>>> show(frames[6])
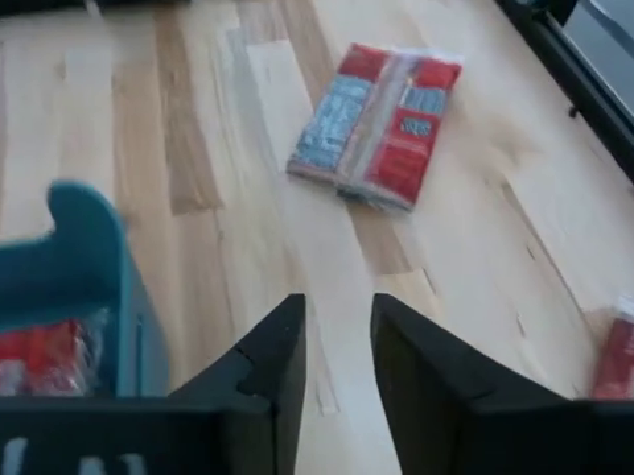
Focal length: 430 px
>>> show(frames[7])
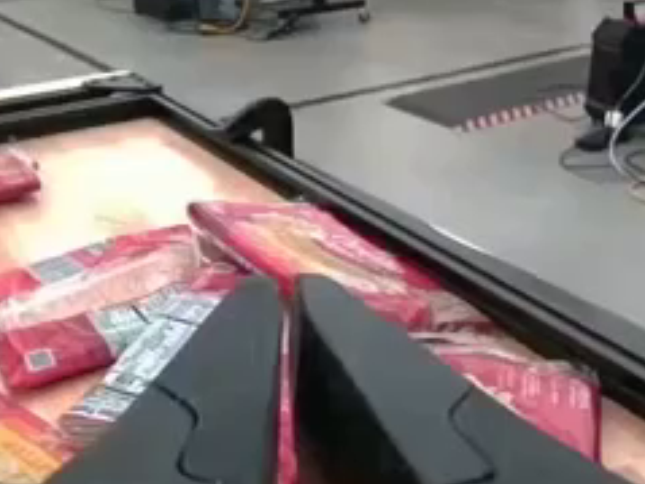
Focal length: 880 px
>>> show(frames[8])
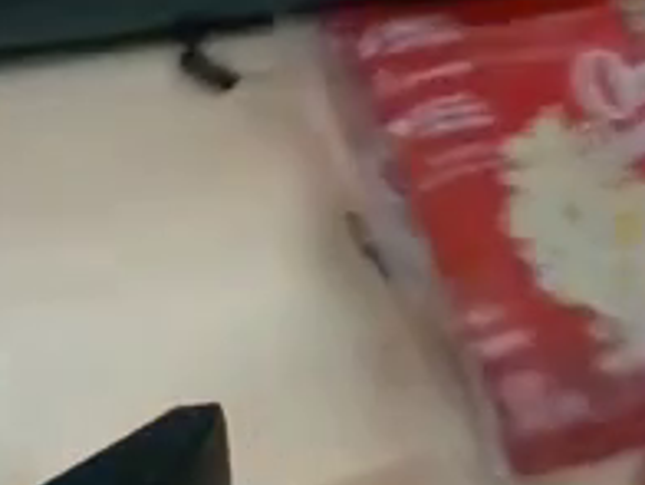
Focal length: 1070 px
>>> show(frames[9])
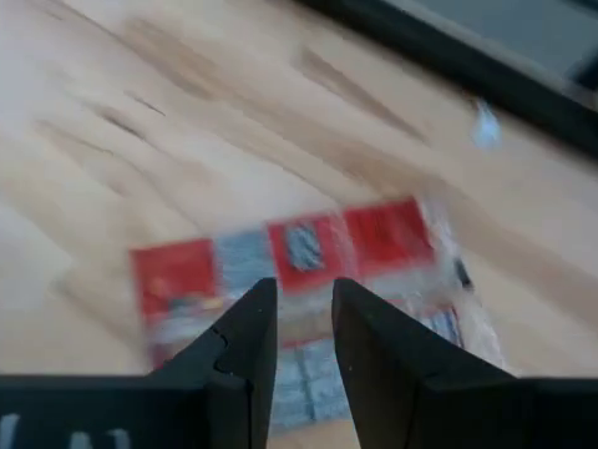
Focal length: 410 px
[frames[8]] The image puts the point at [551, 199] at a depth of 24cm.
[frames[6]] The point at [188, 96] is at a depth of 39cm.
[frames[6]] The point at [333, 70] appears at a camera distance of 41cm.
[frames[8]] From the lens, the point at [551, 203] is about 24cm away.
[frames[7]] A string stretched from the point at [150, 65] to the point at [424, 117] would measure 138cm.
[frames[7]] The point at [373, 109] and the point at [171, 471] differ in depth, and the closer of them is the point at [171, 471].
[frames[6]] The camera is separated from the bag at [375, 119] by 37cm.
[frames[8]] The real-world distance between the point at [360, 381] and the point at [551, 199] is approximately 6cm.
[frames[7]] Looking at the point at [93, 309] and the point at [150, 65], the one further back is the point at [150, 65].
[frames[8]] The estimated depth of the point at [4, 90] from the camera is 22cm.
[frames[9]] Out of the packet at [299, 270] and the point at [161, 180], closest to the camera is the packet at [299, 270].
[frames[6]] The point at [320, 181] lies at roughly 34cm from the camera.
